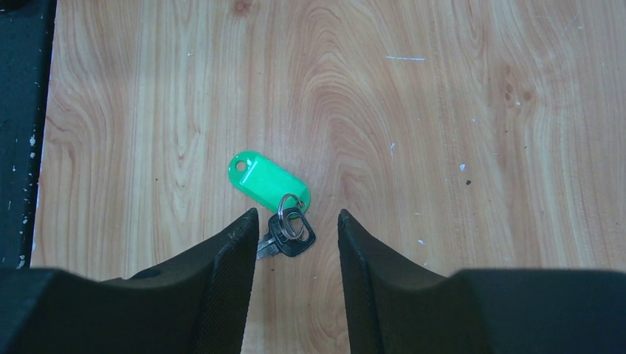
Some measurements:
Distance, point (266,102) to point (195,332)?
(A) 59.7 centimeters (B) 28.9 centimeters (C) 123.4 centimeters (D) 14.0 centimeters
Answer: (D) 14.0 centimeters
Not the pixel distance, the real one: how far is point (77,54) from point (303,291)?
(A) 11.5 centimeters (B) 19.2 centimeters
Answer: (B) 19.2 centimeters
Range to point (195,332)?
(A) 10.8 centimeters (B) 18.1 centimeters (C) 6.4 centimeters (D) 3.8 centimeters
Answer: (C) 6.4 centimeters
Along the viewing direction, how far away is point (266,102)?
(A) 38.7 centimeters (B) 82.1 centimeters (C) 18.3 centimeters (D) 8.6 centimeters
Answer: (C) 18.3 centimeters
Point (303,291) is how far from the camera?
(A) 33.4 centimeters (B) 16.4 centimeters
Answer: (B) 16.4 centimeters
Need to know if point (355,253) is further from the camera than point (160,254).
(A) Yes (B) No
Answer: (B) No
Determine whether point (56,178) is positioned at a distance of less than 9 centimeters from the camera.
(A) Yes (B) No
Answer: (B) No
